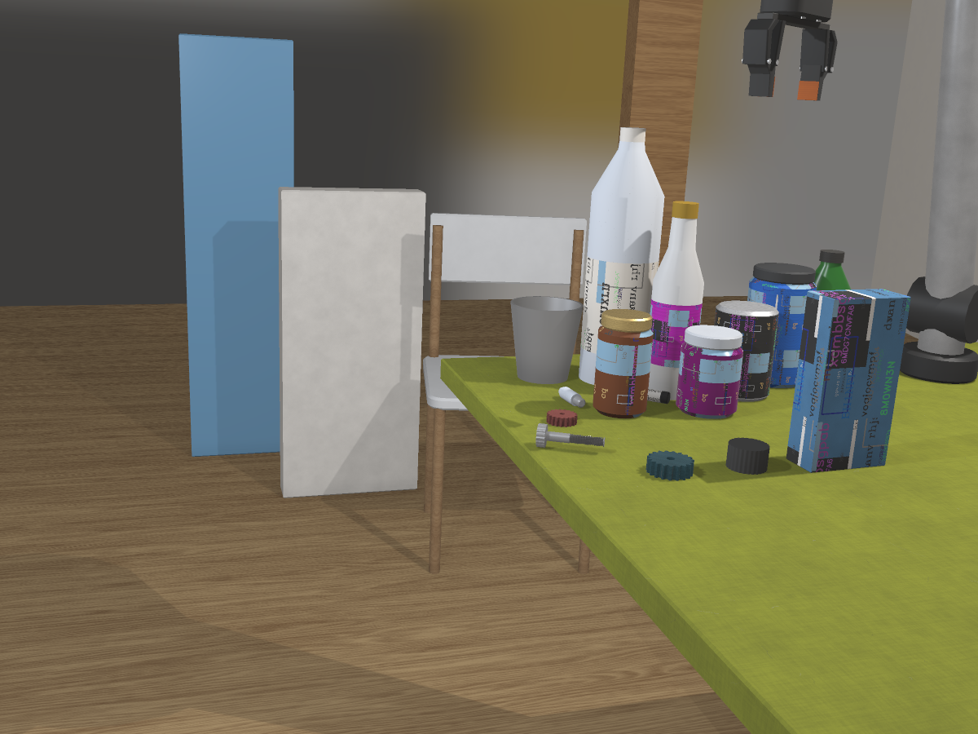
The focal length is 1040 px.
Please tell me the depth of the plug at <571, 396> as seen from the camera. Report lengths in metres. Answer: Its depth is about 1.19 m.
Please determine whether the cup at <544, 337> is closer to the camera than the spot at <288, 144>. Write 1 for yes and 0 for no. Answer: 1
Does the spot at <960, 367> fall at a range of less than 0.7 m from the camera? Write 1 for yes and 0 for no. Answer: 0
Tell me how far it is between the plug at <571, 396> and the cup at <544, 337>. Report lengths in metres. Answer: About 0.10 m, straight-line.
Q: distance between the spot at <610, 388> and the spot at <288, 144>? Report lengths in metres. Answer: It's about 2.23 m.
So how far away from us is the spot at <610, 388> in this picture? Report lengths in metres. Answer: Maybe 1.15 m.
